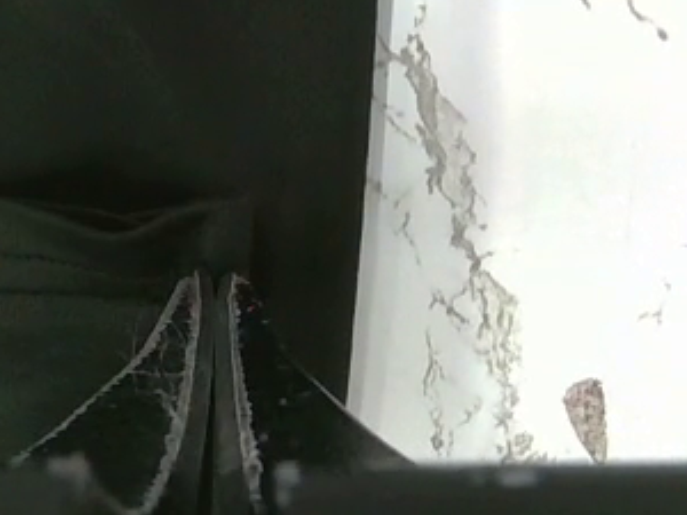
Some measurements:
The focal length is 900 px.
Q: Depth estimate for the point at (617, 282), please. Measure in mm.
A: 163 mm
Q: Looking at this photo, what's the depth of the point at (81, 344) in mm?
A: 165 mm
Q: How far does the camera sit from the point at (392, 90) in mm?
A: 160 mm
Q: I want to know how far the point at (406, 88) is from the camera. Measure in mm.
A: 160 mm
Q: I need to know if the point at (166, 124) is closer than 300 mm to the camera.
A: yes
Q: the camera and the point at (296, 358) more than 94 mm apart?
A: yes
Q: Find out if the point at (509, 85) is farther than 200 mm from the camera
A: no
